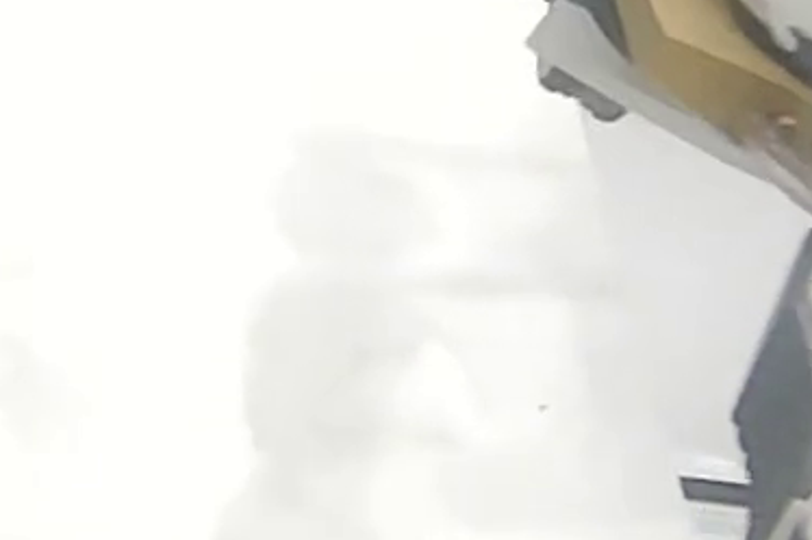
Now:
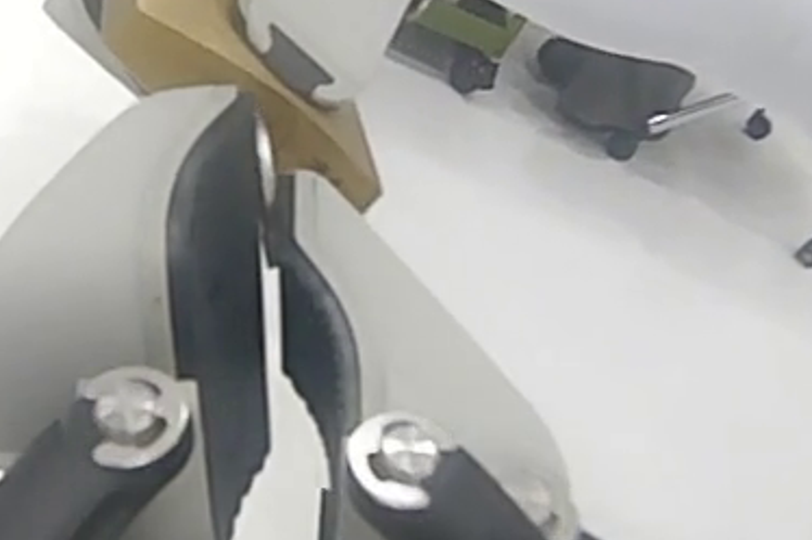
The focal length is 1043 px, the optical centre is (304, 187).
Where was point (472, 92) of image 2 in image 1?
hidden
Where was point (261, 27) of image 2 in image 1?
[783, 31]
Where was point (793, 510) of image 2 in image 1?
out of view
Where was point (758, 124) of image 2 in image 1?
out of view
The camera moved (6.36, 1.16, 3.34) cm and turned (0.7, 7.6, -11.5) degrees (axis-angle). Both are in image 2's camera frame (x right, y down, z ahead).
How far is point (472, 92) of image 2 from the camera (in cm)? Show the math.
Same point in image 1: hidden, so can't triangulate
Depth by eye ~ 204.7 cm
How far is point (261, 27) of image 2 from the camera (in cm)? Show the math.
Same point in image 1: (783, 31)
Lens distortion: small
Without the rotation = (783, 31) rotated by (-0.7, -7.6, 11.5) degrees = (643, 132)
Parallax in x = 643 - 261 = 382 px
Pixels from centre = 643 - 304 = 339 px
Depth = (focal length * move right - pixels from centre * move ahead) / parallax = (1043 * 6.36 - 339 * 3.34) / 382 = (6633.48 - 1132.26) / 382 = 5501.22 / 382 = 14.4 cm
